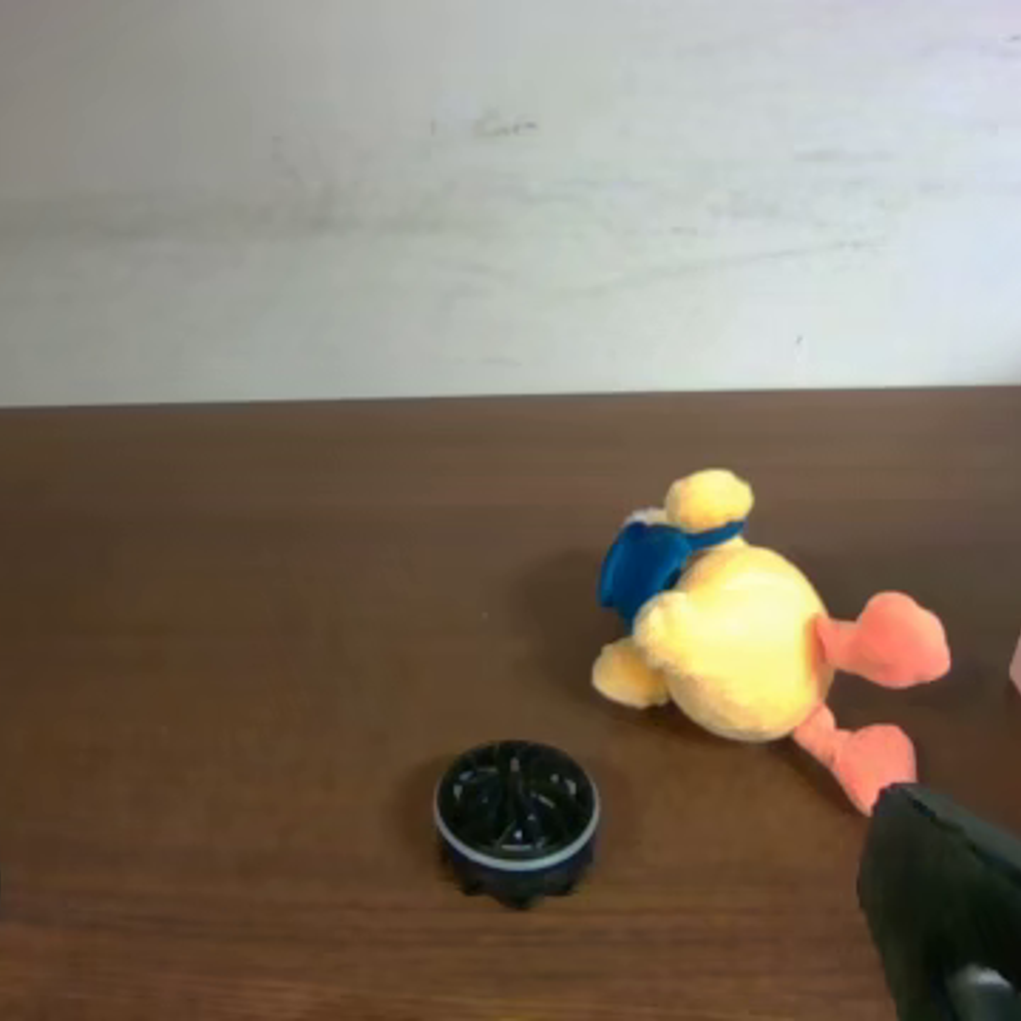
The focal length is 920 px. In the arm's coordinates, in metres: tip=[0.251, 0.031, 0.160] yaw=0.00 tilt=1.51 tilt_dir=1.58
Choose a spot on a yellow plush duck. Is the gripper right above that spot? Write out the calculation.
Yellow plush duck: at (735, 648)
Where the gripper would land: below the image
Gap right in the image ≈ 0.092 m
Gap up in the image ≈ 0.178 m
Image right, in the arm's axes = (cos(yaw), sin(yaw)) = (cos(0.00), sin(0.00)) = (1.000, 0.000)
Image up, in the arm's axes = (-sin(yaw), cos(yaw)) = (0.000, 1.000)
Move = gap right * image right + gap up * image up = 0.092 * (1.000, 0.000) + 0.178 * (0.000, 1.000) = (0.092, 0.178) m
Goal = tip + move = (0.251, 0.031) + (0.092, 0.178) = (0.343, 0.209) m
Distance to move = sqrt(0.092^2 + 0.178^2) = 0.200 m
Lined up (within 0.02 m)? 0.200 >= 0.02, so no
